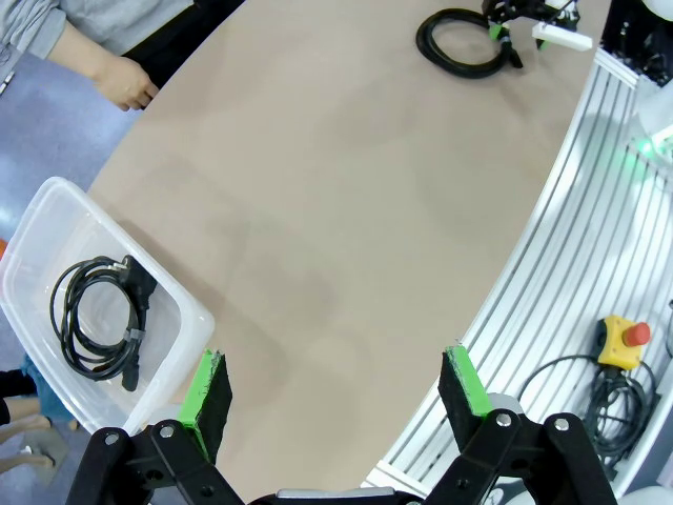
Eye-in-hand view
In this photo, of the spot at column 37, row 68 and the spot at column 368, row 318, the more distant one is the spot at column 37, row 68.
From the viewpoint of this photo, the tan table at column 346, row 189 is 488mm away.
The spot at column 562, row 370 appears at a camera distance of 548mm.
